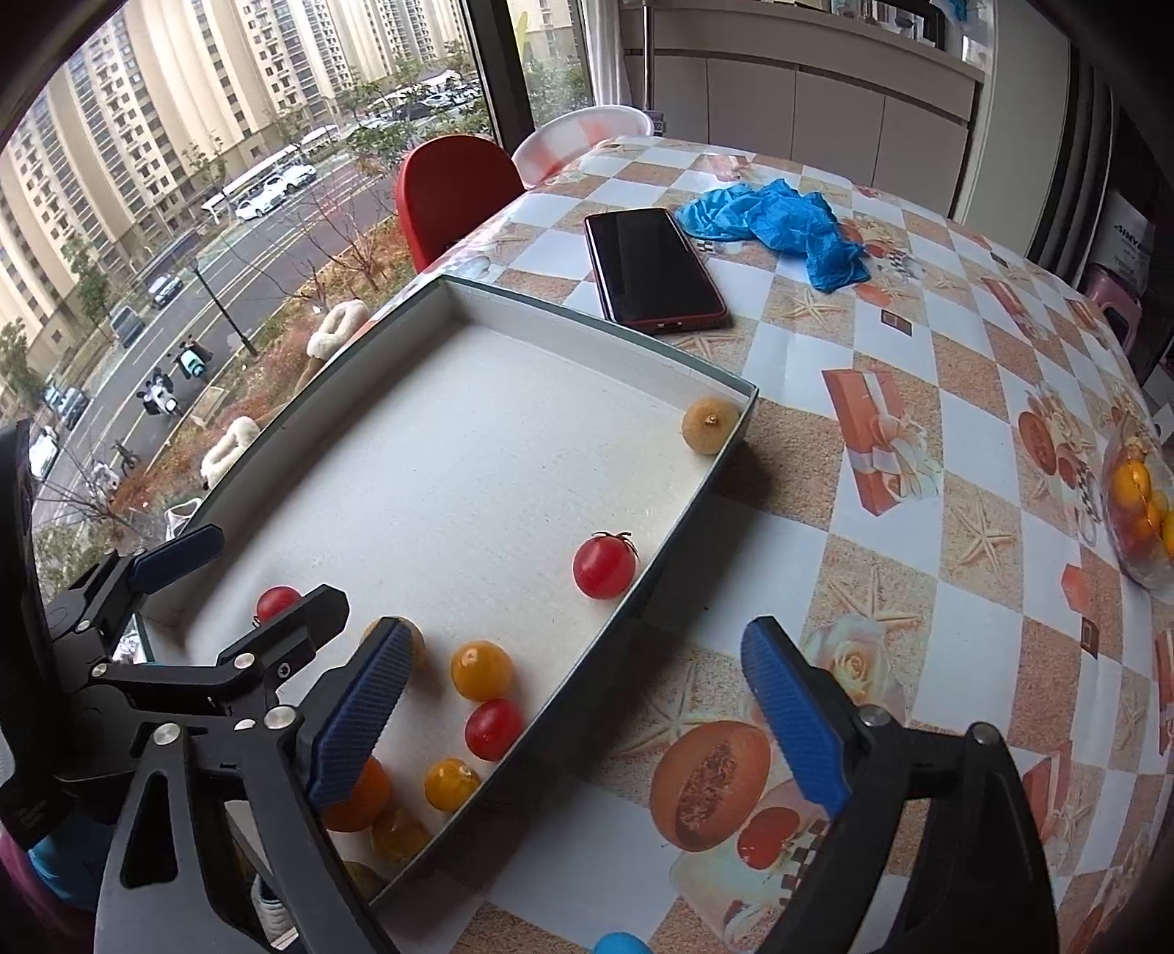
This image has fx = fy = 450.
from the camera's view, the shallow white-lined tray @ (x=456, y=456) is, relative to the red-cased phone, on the left.
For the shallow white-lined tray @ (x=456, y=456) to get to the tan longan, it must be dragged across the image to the right.
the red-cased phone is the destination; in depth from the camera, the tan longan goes farther
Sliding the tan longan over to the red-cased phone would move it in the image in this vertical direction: up.
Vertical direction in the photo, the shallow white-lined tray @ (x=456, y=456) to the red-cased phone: up.
